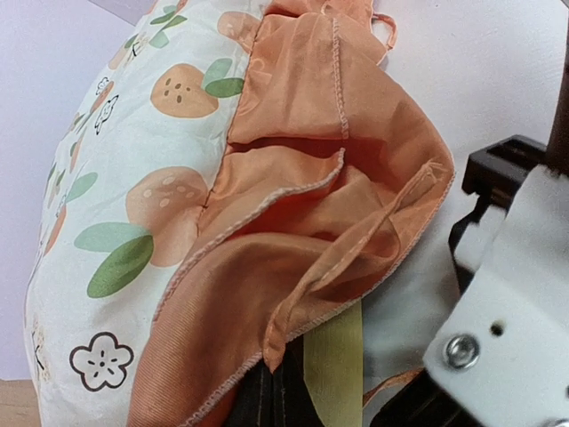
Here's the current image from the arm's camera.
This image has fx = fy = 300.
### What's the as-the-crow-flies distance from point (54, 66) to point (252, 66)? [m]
~0.650 metres

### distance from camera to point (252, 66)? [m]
Roughly 0.147 metres.

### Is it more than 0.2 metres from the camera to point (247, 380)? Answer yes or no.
no

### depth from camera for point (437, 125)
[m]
Depth: 0.192 metres.

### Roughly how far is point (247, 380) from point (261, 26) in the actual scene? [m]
It comes to 0.188 metres.

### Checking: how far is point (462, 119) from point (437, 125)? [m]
About 0.020 metres apart.

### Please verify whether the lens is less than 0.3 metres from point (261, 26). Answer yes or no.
yes

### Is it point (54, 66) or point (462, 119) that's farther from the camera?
Looks like point (54, 66).

